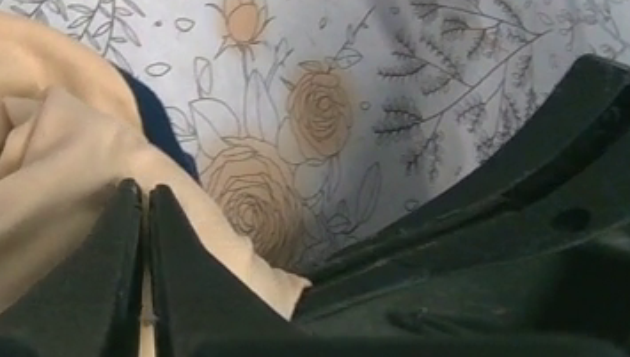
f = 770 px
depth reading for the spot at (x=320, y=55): 233 millimetres
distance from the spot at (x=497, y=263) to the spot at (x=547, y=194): 34 millimetres
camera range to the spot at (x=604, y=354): 39 millimetres
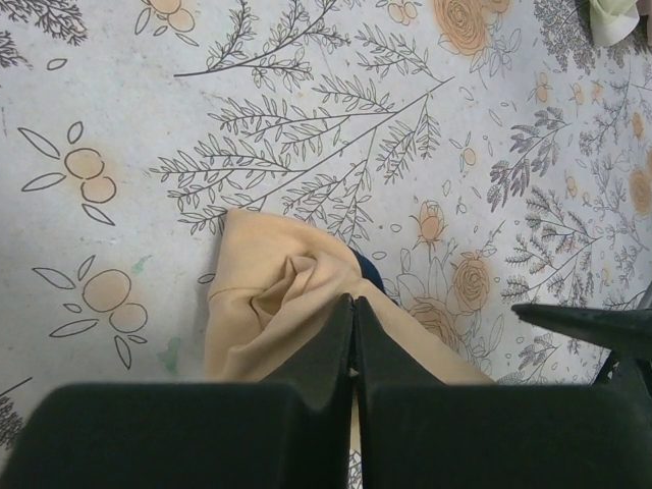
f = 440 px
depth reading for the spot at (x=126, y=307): 131 millimetres
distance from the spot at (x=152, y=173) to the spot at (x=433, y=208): 121 millimetres
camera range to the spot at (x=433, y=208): 202 millimetres
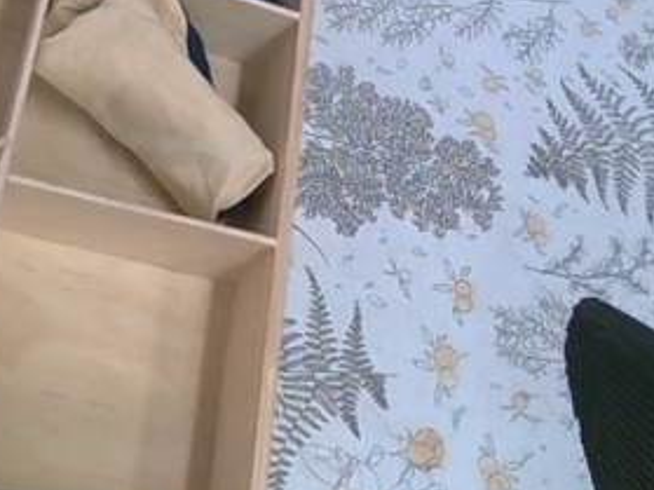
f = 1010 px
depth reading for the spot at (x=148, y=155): 406 millimetres
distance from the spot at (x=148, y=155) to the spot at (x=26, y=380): 100 millimetres
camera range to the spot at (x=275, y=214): 403 millimetres
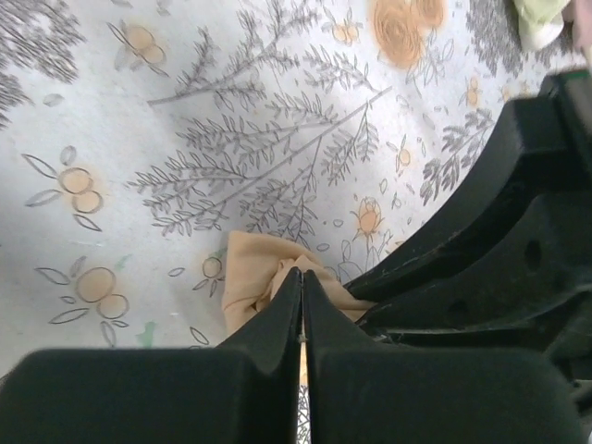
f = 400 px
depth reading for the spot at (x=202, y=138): 166 millimetres
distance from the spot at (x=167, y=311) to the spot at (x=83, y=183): 55 millimetres
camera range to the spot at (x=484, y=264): 102 millimetres
